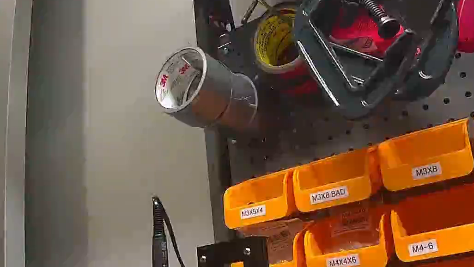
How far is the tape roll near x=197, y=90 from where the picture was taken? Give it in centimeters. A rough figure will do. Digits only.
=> 51
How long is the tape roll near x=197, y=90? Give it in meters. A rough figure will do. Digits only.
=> 0.14
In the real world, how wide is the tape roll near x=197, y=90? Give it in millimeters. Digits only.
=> 81
